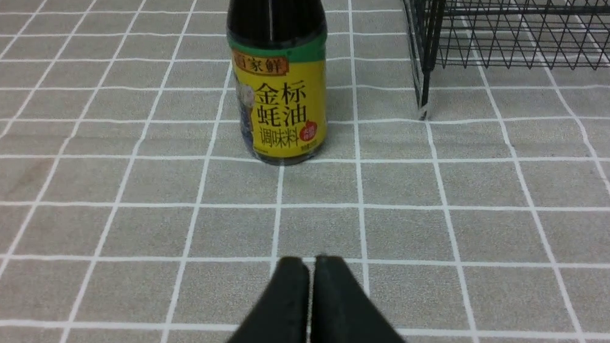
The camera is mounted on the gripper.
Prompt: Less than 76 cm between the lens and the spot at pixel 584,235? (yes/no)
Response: Yes

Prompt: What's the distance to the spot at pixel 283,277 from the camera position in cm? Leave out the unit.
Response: 10.4

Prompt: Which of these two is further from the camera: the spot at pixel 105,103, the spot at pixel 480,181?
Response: spot at pixel 105,103

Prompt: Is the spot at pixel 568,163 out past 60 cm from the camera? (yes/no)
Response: No

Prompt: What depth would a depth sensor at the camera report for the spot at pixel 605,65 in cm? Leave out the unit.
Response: 42.9

